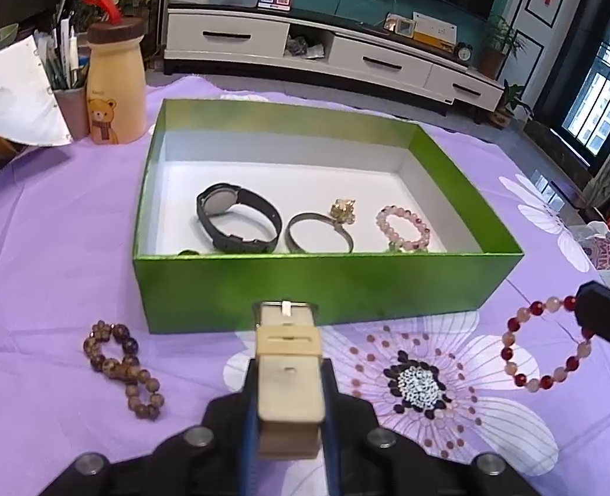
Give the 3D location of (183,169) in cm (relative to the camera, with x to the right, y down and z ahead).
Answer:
(-12.0, -8.1, 34.1)

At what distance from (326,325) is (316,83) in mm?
1869

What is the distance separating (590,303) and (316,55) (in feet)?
6.376

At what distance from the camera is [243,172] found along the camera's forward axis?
357 millimetres

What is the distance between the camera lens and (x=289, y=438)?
0.098 metres

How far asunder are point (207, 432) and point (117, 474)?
2.6 centimetres

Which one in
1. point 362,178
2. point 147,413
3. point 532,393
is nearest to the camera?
point 147,413

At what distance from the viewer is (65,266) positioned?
23.1 cm

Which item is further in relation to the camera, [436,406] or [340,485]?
[436,406]

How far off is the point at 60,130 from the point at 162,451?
0.367 meters

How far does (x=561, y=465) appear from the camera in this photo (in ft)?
0.651

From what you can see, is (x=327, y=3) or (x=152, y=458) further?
(x=327, y=3)

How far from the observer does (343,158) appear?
396 mm

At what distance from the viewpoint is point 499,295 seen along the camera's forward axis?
0.321 meters

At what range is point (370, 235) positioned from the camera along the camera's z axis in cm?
33.2

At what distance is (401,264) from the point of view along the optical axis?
0.216m

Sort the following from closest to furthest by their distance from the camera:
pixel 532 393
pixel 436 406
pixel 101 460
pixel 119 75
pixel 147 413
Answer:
1. pixel 101 460
2. pixel 147 413
3. pixel 436 406
4. pixel 532 393
5. pixel 119 75

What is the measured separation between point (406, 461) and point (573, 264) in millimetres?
506

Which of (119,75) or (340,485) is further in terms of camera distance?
(119,75)

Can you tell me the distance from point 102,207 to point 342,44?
1.769 m

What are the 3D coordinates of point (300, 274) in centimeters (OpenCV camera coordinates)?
(-0.3, 1.4, 20.1)

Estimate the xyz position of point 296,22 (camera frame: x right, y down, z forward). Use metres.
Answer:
(-0.028, -1.134, 1.552)

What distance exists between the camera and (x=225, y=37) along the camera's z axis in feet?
5.064
